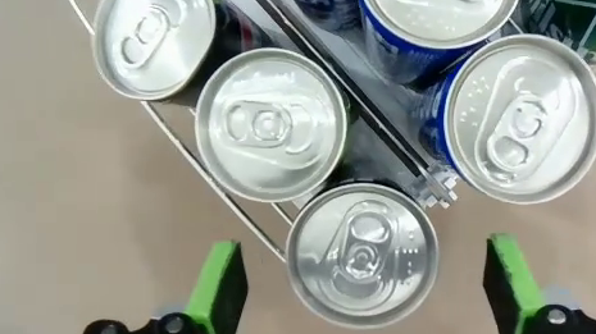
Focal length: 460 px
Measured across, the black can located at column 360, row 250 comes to 5 cm.
